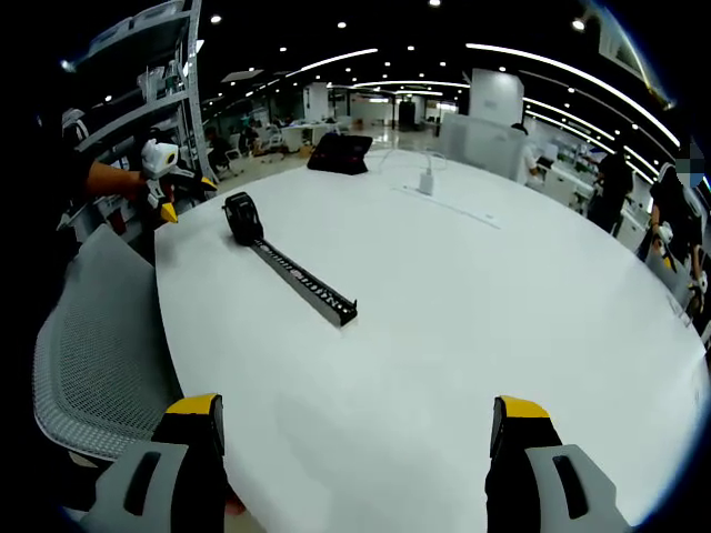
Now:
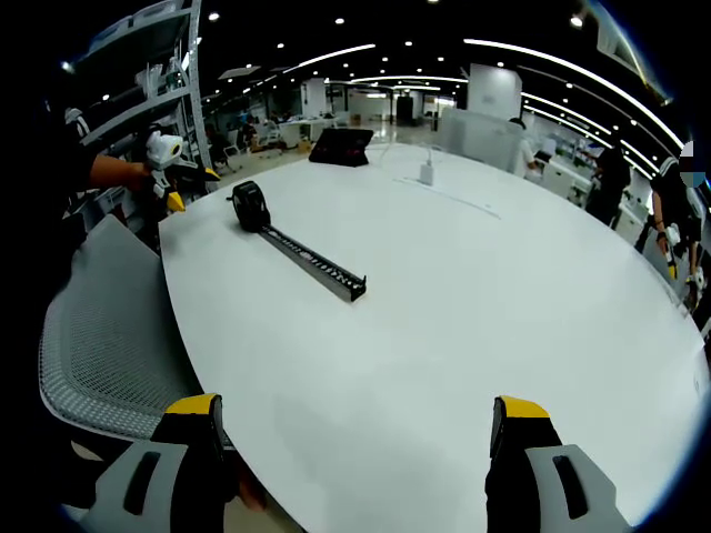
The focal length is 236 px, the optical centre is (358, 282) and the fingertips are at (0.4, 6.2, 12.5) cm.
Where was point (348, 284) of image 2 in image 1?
[338, 308]
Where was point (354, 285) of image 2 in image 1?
[345, 310]
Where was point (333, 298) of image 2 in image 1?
[323, 322]
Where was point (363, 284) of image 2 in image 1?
[354, 308]
